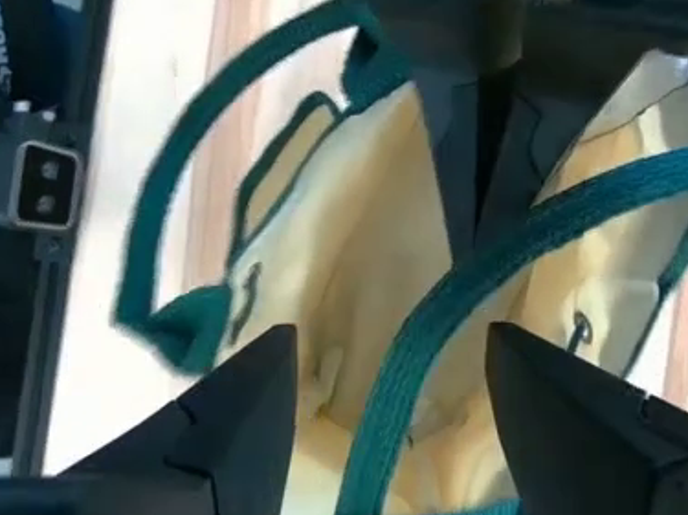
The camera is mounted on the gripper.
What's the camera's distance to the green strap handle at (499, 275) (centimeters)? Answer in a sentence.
In camera coordinates, the green strap handle at (499, 275) has a depth of 12.2 centimeters.

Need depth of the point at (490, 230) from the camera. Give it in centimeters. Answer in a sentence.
From the lens, the point at (490, 230) is about 13.8 centimeters away.

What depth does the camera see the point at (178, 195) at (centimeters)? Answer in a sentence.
From the viewpoint of this photo, the point at (178, 195) is 33.2 centimeters away.

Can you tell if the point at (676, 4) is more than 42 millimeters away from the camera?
yes

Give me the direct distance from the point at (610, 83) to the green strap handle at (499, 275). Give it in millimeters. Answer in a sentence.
The straight-line distance between the point at (610, 83) and the green strap handle at (499, 275) is 42 millimeters.

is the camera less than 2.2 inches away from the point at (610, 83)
no

